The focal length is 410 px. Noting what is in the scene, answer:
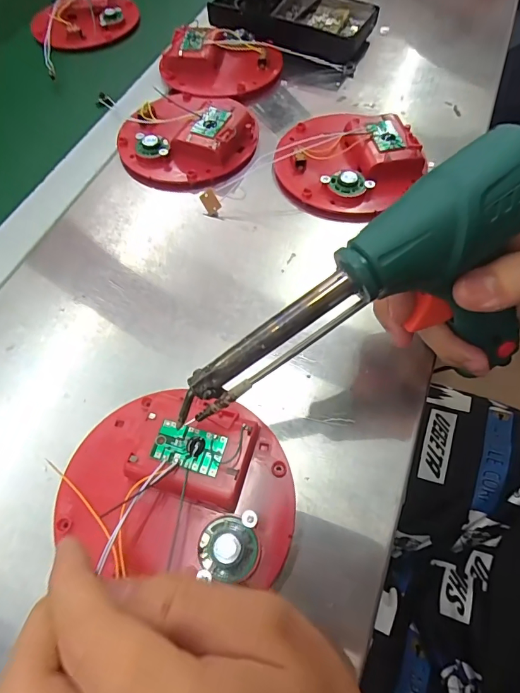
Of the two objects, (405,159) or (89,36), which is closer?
(405,159)

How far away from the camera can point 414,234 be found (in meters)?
0.163

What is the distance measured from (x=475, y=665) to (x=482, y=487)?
0.390 feet

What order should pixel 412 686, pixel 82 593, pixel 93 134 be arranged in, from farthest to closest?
pixel 93 134 > pixel 412 686 > pixel 82 593

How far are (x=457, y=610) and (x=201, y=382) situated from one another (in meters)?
0.259

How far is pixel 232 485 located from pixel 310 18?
1.623ft

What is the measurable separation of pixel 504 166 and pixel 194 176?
0.780ft

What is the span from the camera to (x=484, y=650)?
0.263 meters

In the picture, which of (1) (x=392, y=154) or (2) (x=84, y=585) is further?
(1) (x=392, y=154)

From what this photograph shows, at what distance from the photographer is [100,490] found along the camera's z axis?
205 millimetres

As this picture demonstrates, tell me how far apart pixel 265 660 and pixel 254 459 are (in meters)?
0.103

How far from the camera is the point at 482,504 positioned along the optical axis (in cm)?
32.1

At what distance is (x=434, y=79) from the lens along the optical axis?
829 millimetres

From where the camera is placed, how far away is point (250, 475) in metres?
0.219

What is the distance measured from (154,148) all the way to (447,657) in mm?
441

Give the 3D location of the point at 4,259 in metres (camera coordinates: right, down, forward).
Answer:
(-0.189, -0.064, 0.299)

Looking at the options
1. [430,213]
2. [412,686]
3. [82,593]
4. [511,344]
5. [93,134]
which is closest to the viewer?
[82,593]

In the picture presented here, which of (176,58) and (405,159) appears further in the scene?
(176,58)

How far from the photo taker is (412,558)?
34.0 centimetres

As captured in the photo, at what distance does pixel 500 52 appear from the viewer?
78.3 cm

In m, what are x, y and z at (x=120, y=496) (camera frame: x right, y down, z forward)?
(-0.071, 0.077, 0.204)

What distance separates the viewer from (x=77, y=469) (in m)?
0.211

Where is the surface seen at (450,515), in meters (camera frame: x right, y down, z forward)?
(0.154, 0.137, 0.332)
